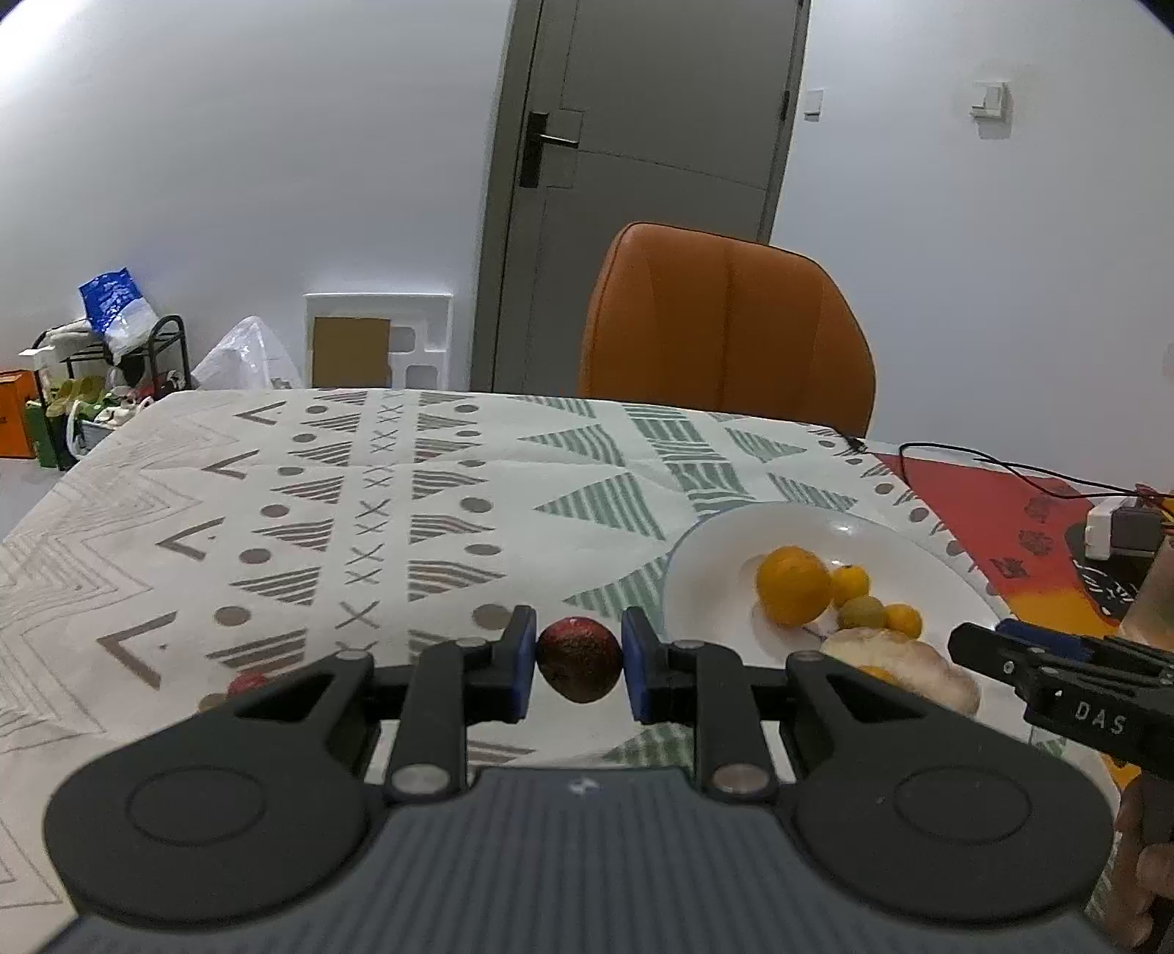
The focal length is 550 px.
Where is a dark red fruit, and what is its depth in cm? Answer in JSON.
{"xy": [579, 668], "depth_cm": 12.6}
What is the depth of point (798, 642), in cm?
26.0
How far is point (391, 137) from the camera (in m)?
1.250
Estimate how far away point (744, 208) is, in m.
1.512
